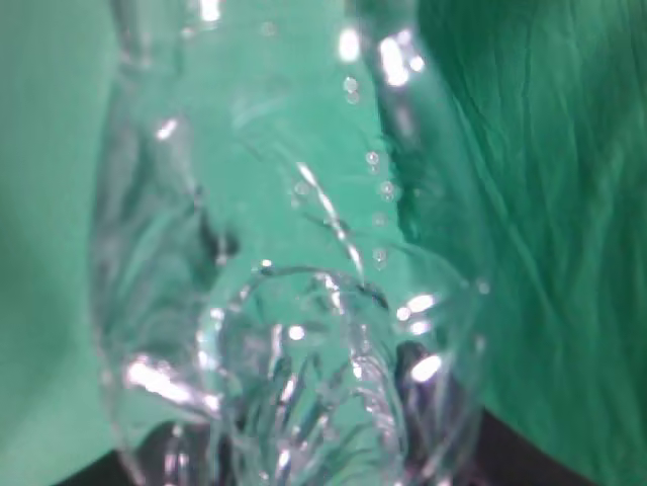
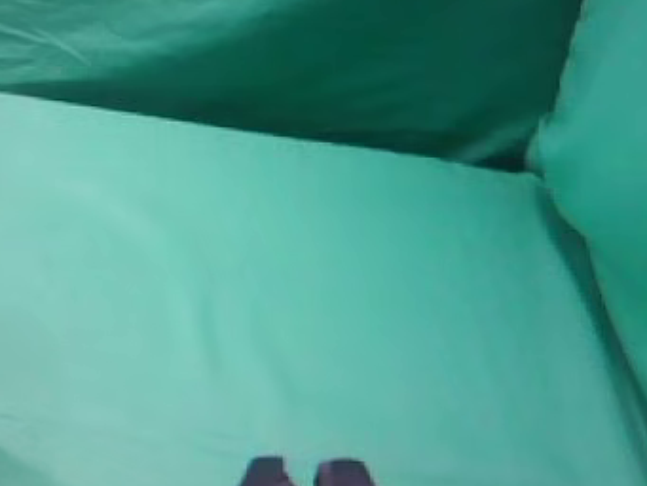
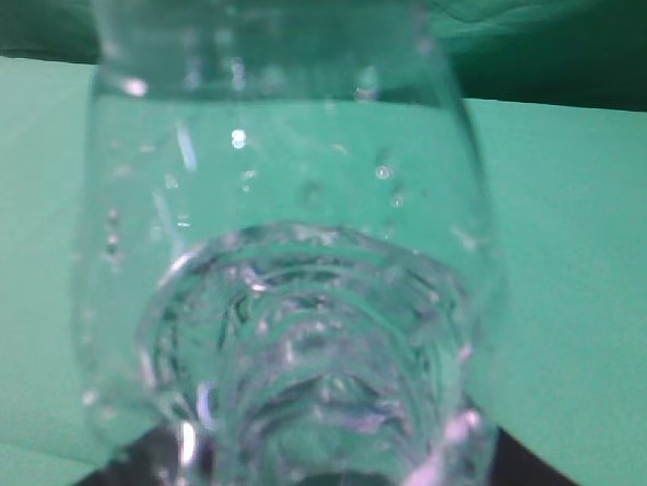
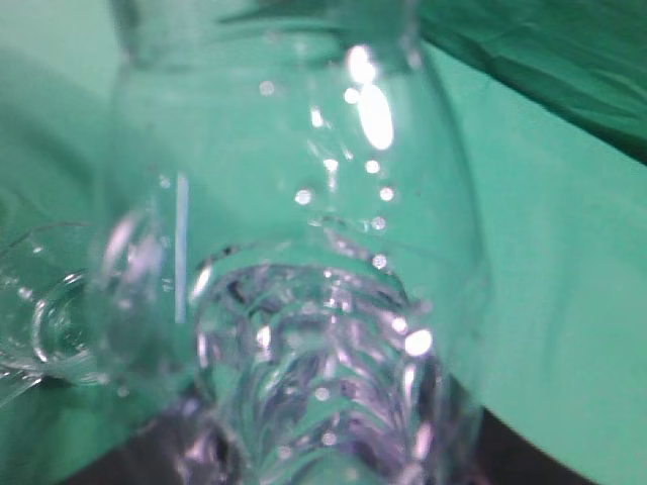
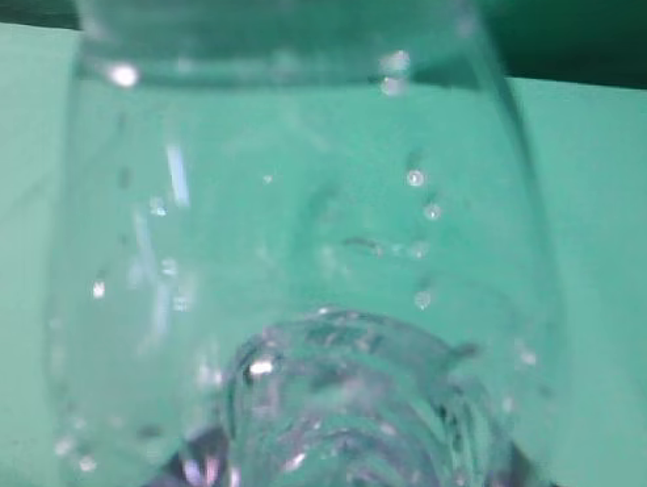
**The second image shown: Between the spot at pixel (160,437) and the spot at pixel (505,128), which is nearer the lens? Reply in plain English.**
The spot at pixel (160,437), I think.

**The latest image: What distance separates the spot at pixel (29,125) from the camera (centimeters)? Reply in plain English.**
About 41.0cm from the camera.

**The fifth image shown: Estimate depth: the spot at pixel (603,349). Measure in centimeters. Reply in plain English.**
I'd estimate 24.9cm.

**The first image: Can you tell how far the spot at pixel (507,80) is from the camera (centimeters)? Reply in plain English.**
It's roughly 37.2cm from the lens.

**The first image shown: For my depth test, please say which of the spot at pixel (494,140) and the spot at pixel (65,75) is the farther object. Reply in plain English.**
My answer is the spot at pixel (494,140).

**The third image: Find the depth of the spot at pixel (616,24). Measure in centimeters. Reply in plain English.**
I'd estimate 38.7cm.

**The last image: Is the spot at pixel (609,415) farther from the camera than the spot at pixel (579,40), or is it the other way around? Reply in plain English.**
the spot at pixel (579,40)

